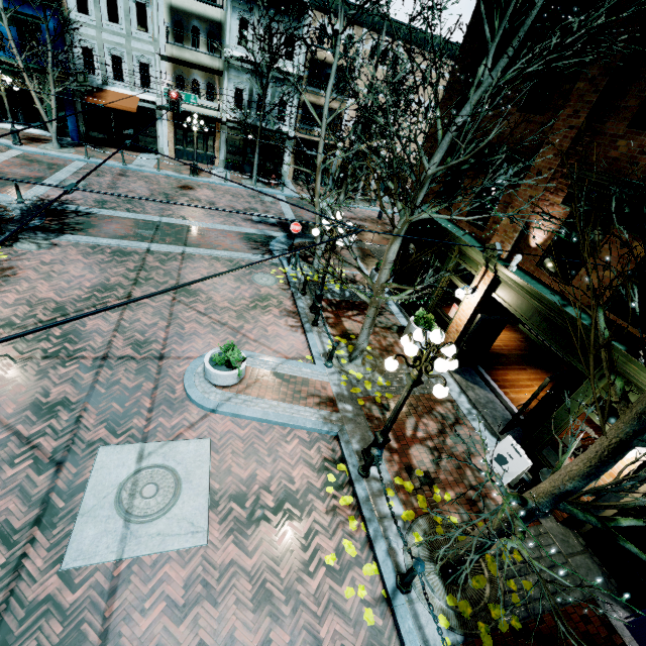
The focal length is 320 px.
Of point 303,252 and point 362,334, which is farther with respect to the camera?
point 303,252

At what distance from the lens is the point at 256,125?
80.6 ft

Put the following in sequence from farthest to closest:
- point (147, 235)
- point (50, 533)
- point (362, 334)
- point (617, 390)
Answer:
point (147, 235), point (362, 334), point (50, 533), point (617, 390)

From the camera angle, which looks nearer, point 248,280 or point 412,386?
point 412,386

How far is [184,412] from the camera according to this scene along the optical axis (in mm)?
7422

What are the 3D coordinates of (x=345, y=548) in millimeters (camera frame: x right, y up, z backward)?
(414, -4117, -5895)

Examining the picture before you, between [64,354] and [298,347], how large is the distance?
6.03 metres

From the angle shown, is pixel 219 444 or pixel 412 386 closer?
pixel 412 386

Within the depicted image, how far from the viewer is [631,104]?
6.26 metres

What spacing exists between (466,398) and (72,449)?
9.91 meters

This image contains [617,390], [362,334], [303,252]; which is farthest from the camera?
[303,252]

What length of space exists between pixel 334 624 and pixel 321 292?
8.54 meters

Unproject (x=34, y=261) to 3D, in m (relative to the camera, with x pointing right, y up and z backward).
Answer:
(-9.54, 2.02, -10.70)

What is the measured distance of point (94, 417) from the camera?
6836 mm

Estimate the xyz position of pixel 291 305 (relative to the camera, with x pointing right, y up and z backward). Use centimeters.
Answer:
(-119, 66, -1210)

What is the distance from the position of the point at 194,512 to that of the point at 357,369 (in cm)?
555

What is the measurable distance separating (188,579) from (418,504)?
4464 millimetres

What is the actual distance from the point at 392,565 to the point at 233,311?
824 cm

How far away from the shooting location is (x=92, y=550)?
5.06m

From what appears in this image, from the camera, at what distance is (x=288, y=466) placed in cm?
693

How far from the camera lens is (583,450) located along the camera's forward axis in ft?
29.9

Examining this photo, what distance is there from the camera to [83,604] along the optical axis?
4.58 m

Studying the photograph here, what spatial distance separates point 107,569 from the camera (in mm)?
4934
